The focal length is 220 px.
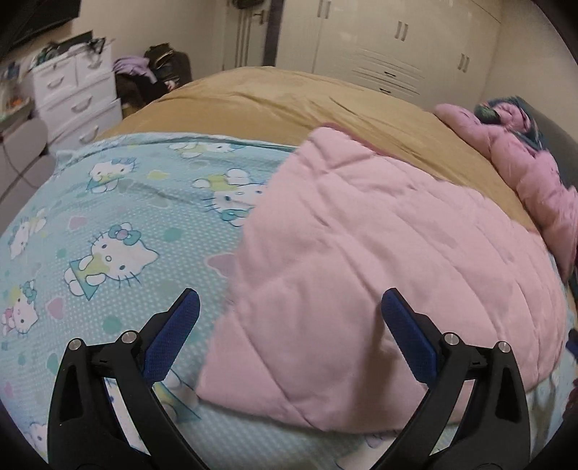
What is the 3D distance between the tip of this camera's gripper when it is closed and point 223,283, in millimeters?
96

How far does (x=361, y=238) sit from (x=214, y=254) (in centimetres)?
14.9

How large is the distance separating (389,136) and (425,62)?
2.102 m

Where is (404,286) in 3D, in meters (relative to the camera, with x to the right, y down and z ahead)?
(0.074, 0.036, 0.125)

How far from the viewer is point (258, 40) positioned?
1.836 m

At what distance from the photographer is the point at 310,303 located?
12.5 cm

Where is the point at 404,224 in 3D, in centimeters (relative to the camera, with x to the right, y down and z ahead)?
(9.3, -0.5, 16.1)

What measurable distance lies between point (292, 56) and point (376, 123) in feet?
6.170

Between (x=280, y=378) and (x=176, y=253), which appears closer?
(x=280, y=378)

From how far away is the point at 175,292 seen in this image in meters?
0.184

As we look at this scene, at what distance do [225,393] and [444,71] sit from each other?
2.860 metres

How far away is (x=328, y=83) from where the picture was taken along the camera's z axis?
100.5cm

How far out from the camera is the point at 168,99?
0.549m

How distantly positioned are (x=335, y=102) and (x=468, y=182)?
55.0 centimetres

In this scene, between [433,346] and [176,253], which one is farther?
[176,253]

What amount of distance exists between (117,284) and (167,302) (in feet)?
0.209

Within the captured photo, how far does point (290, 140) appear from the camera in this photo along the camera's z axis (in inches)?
16.21

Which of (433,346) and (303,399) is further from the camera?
(303,399)

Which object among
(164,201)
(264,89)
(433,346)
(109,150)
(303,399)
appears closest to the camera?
(433,346)

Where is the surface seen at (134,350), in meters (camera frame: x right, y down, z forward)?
(-0.053, 0.041, 0.055)

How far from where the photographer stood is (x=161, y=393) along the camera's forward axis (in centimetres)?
11.9

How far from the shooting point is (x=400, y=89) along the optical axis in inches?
71.29

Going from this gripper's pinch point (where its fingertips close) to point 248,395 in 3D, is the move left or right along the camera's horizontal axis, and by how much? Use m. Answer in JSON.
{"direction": "left", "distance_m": 0.024}

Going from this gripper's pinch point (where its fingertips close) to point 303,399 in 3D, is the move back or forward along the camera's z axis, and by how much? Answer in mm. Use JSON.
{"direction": "back", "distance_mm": 27}

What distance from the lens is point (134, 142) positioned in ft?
1.101

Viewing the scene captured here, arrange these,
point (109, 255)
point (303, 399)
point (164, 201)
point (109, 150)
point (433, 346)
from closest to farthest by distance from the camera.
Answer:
point (433, 346) → point (303, 399) → point (109, 255) → point (164, 201) → point (109, 150)

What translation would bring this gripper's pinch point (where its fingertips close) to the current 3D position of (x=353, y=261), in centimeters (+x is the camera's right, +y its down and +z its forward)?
(4.2, -1.5, 0.7)
